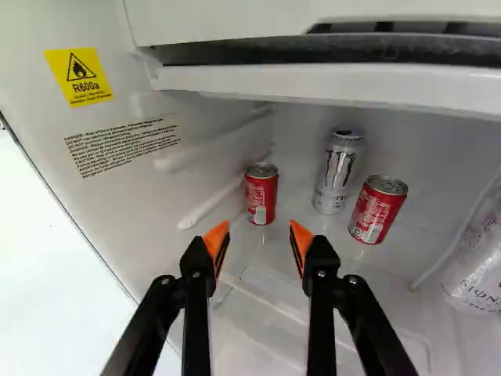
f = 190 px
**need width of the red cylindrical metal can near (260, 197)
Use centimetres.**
roughly 5.2 cm

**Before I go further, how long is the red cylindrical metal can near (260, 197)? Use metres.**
roughly 0.110 m

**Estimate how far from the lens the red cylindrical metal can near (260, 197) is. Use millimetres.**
roughly 306 mm

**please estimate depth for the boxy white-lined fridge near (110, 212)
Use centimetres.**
roughly 16.0 cm

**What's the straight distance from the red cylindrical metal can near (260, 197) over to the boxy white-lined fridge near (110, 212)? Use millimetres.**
roughly 196 mm

